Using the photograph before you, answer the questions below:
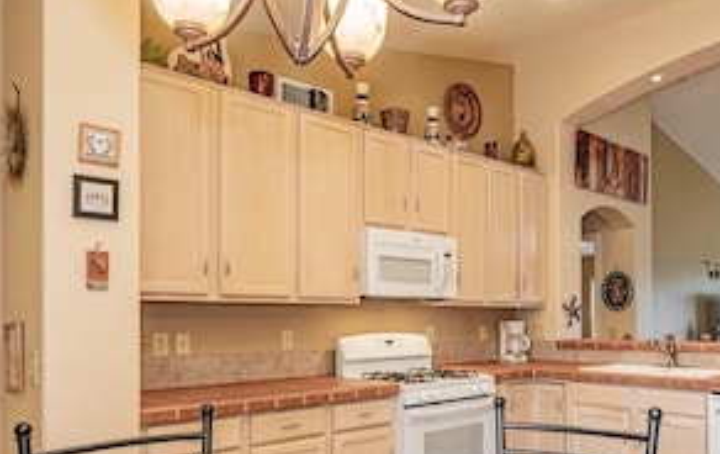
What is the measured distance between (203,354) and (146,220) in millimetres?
813

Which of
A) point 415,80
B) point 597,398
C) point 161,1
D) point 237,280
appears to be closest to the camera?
point 161,1

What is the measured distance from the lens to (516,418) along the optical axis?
394cm

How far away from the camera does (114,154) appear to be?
2.69 meters

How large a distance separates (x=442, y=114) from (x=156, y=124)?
2180 millimetres

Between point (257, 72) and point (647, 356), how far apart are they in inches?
115

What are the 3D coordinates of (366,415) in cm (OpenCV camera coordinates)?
(4, 92, 311)

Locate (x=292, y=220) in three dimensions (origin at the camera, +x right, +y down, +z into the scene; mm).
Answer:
(-319, -10, 3379)

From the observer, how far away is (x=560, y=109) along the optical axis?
460 centimetres

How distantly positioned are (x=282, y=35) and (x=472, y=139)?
3226 millimetres

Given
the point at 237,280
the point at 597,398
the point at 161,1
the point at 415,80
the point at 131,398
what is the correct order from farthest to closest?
1. the point at 415,80
2. the point at 597,398
3. the point at 237,280
4. the point at 131,398
5. the point at 161,1

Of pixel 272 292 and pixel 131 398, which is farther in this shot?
pixel 272 292

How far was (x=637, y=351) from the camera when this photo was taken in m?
4.13

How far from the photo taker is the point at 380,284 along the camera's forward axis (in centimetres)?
364

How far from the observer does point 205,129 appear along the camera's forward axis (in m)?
3.11

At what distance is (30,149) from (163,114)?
537 mm

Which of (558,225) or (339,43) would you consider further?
(558,225)

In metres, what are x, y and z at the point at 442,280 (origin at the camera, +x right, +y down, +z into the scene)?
(0.51, 0.33, 3.95)

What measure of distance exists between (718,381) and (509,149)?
7.44 ft

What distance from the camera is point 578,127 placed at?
189 inches

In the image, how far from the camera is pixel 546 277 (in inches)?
181

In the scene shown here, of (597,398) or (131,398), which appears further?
(597,398)

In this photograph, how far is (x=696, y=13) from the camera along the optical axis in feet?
12.4
